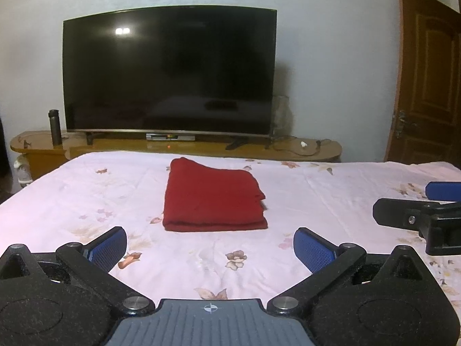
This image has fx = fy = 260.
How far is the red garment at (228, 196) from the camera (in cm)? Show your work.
Physical span ≈ 22.4 cm
Edge pixels: (165, 193), (264, 198)
Apparent span = √((264 − 165)² + (198 − 193)²) = 99 px
Depth = focal length × physical span / apparent span = 260 × 22.4 / 99 = 58.8 cm
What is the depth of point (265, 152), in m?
1.291
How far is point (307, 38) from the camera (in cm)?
135.8
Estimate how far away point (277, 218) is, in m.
0.558
